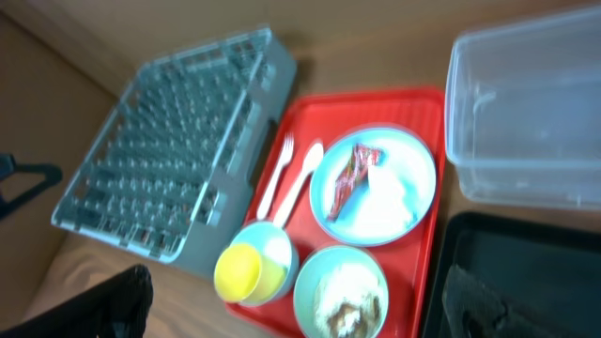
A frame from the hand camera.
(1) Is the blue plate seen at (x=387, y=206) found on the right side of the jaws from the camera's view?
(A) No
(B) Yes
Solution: (B)
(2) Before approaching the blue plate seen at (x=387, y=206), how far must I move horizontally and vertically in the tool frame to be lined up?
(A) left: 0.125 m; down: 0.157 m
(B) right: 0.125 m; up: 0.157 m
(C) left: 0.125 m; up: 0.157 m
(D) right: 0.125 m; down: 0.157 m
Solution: (D)
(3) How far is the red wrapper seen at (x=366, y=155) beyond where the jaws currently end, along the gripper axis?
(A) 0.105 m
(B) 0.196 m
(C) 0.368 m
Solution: (C)
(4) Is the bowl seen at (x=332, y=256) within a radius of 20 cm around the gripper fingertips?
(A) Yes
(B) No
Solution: (B)
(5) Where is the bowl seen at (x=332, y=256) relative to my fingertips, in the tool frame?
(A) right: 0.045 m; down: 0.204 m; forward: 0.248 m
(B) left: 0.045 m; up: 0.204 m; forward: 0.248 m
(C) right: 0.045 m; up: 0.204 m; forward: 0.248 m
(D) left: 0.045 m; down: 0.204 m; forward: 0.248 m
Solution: (A)
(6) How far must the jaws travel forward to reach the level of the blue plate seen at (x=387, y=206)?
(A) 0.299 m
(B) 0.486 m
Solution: (A)
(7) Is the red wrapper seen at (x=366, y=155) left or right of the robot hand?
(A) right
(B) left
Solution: (A)
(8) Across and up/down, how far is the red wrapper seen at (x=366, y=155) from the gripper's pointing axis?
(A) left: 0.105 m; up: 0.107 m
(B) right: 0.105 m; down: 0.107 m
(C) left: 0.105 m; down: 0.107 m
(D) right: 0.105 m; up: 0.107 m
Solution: (B)
